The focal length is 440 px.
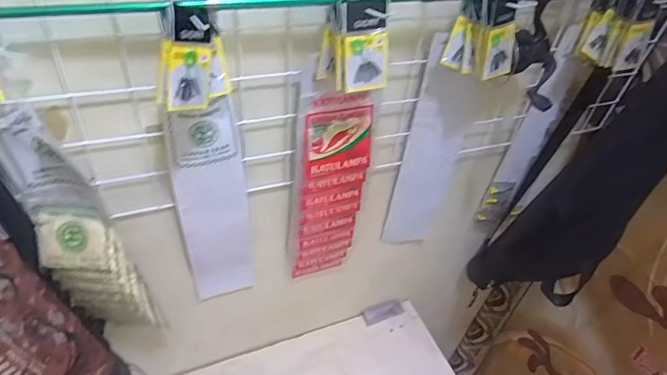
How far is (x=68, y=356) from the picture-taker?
1.820 feet

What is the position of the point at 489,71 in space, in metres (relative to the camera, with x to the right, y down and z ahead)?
(0.193, -0.143, 0.545)

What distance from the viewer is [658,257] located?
2.584 ft

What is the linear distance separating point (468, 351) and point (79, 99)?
1219 millimetres

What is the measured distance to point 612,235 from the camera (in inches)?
28.34

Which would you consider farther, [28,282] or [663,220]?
[663,220]

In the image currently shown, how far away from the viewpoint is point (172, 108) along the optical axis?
1.417 feet

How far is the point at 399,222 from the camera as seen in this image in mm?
823

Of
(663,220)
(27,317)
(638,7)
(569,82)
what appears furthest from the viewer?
(663,220)

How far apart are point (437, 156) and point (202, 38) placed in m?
0.430

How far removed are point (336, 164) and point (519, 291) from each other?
0.728m

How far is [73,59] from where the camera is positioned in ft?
1.445

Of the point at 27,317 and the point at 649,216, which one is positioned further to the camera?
the point at 649,216

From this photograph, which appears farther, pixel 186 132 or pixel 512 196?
pixel 512 196

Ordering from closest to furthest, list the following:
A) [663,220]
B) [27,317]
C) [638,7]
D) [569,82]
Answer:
1. [27,317]
2. [638,7]
3. [569,82]
4. [663,220]

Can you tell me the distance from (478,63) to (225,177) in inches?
13.95

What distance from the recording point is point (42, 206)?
1.748 feet

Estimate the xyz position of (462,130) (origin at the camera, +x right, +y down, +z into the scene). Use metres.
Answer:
(0.203, -0.090, 0.693)

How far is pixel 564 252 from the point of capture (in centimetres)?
77.5

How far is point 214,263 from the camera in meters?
0.665

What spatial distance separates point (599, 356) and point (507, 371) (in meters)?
0.321

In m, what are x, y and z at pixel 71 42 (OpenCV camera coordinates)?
(-0.257, -0.143, 0.432)

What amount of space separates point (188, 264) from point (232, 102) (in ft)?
0.948
